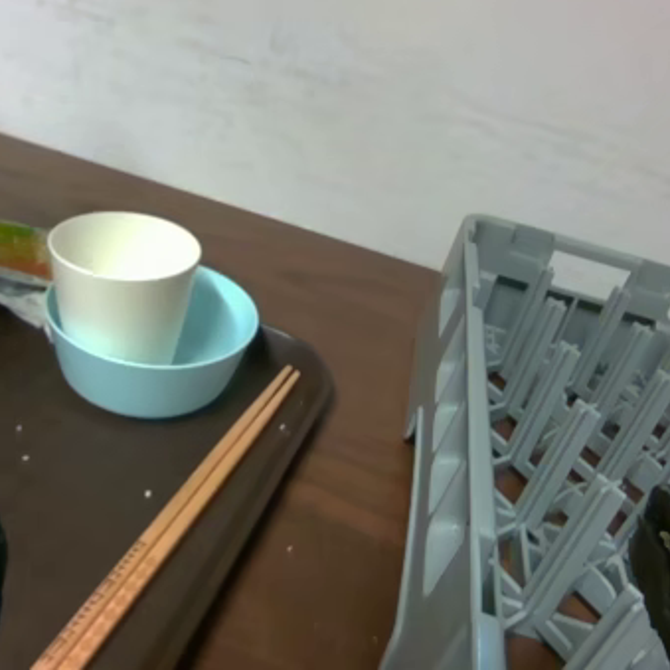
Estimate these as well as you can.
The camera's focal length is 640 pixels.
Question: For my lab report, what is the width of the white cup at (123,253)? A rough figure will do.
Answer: 3in

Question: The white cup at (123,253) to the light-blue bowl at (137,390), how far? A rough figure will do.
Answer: 3in

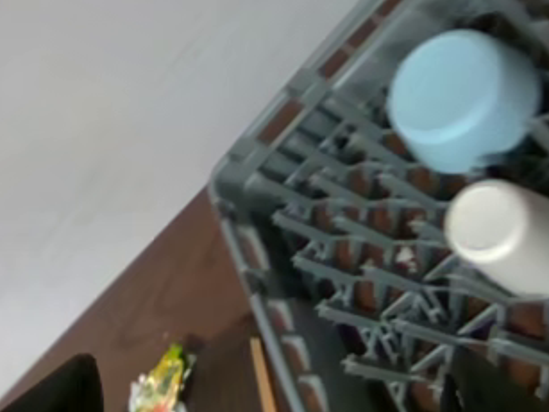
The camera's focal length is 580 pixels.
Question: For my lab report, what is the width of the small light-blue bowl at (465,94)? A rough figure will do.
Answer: 4in

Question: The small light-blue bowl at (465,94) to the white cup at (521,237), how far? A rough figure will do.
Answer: 5in

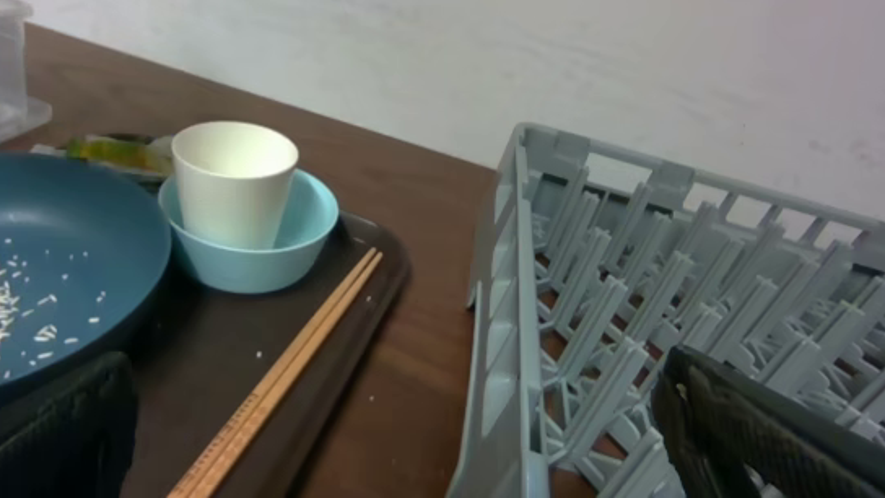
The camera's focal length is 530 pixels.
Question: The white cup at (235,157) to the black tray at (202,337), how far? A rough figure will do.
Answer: 5in

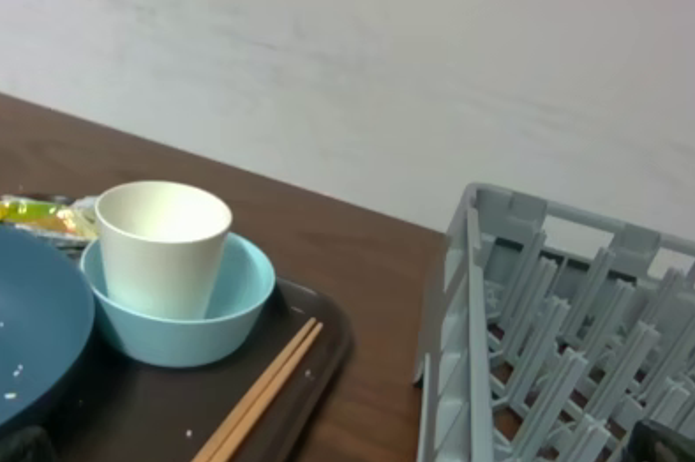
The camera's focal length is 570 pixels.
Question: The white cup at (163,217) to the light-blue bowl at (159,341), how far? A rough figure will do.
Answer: 3in

